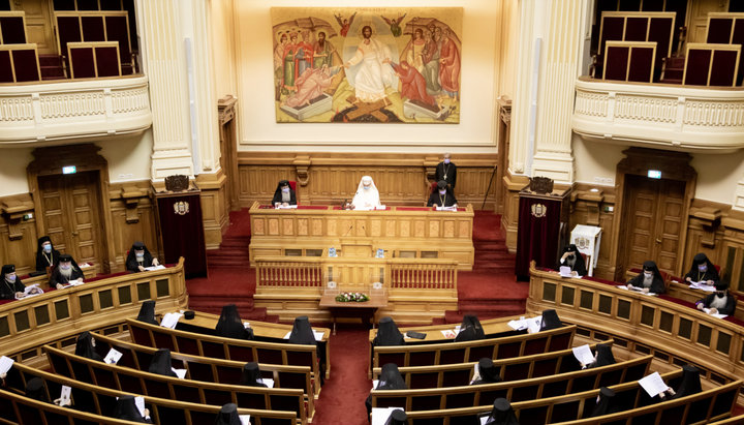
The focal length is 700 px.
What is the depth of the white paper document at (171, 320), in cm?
1128.1
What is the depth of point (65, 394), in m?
9.10
